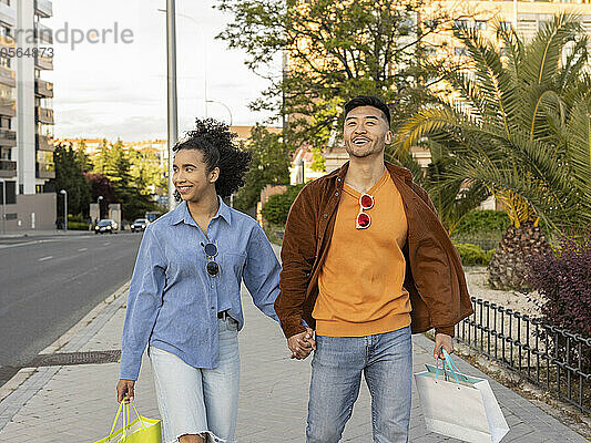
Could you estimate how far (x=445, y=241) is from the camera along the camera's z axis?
3592 millimetres

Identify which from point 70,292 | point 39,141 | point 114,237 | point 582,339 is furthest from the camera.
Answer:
point 39,141

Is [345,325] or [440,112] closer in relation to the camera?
[345,325]

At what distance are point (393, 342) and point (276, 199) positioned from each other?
121 feet

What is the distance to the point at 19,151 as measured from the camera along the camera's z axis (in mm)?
72729

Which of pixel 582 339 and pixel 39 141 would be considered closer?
pixel 582 339

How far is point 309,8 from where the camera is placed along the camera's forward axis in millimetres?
21544

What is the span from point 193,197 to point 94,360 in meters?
5.33

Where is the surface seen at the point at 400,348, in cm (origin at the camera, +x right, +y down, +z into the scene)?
(45, 55, 348)

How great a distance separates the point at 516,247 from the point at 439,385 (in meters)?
10.9

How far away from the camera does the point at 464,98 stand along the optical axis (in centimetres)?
1478

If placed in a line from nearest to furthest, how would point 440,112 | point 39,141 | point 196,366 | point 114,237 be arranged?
point 196,366
point 440,112
point 114,237
point 39,141

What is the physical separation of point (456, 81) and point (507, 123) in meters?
1.24

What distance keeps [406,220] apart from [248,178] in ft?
192

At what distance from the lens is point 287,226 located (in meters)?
3.61

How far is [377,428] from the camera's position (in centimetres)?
355

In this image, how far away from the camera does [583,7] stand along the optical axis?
58.5 m

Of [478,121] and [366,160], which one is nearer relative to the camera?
[366,160]

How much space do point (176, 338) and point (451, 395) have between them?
1203mm

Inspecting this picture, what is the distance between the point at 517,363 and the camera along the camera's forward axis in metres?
7.71

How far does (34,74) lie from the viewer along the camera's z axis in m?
77.4

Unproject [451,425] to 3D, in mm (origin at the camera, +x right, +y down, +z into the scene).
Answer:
(676, 885, 3500)

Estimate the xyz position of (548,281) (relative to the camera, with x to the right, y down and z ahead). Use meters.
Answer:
(1.97, 0.47, 6.29)
